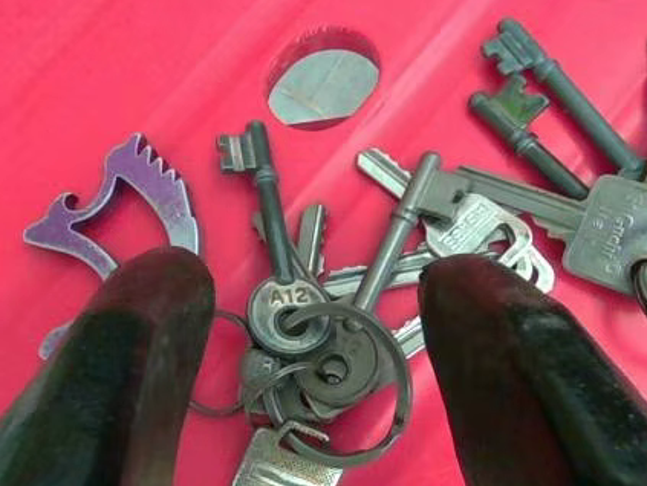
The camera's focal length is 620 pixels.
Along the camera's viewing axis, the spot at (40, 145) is 0.17 meters out.
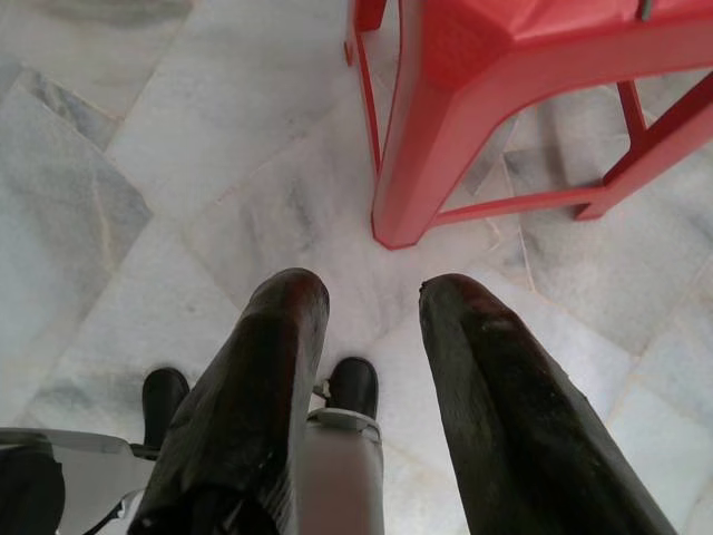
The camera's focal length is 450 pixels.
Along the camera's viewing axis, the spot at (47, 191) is 0.71 meters out.
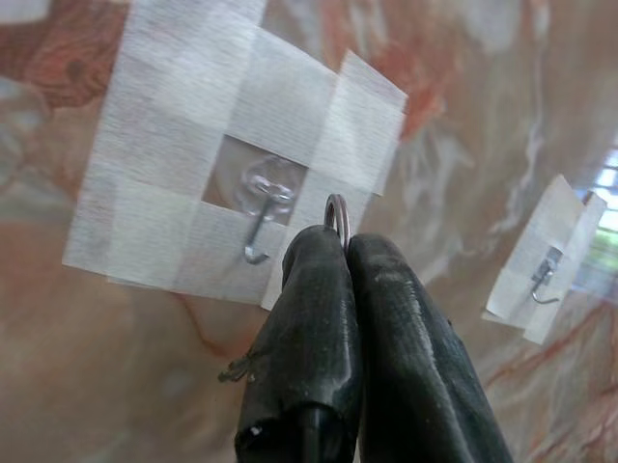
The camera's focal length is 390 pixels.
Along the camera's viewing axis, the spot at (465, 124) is 0.17 meters out.
